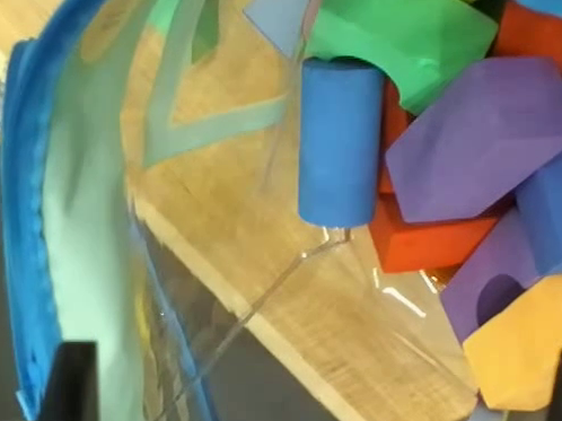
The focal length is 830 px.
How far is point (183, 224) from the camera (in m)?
0.566
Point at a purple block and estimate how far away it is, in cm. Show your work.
Location: (485, 138)
Edge pixels: (398, 200), (560, 74)
Size in pixels = sqrt((560 - 398)**2 + (200 - 74)**2) = 205 px
Actual size ~ 8.4 cm
Distance from the camera = focal length * actual size / size in pixels = 830 * 8.4 / 205 = 34.0 cm
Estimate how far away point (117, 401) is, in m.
0.322
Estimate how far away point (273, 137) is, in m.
0.496
